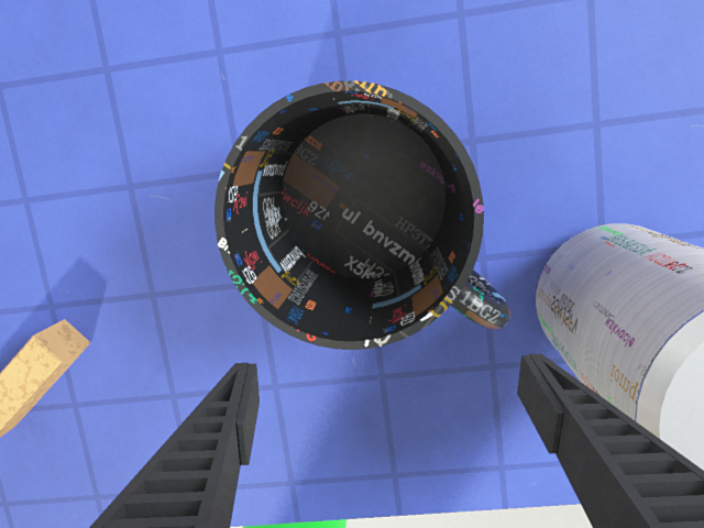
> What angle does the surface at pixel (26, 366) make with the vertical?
90 degrees
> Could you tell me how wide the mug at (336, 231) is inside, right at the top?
8 centimeters
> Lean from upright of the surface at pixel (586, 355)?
0 degrees
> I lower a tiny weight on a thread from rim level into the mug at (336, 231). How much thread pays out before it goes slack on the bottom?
8 centimeters
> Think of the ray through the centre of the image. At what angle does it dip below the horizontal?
77 degrees
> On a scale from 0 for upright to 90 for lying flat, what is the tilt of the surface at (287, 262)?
3 degrees
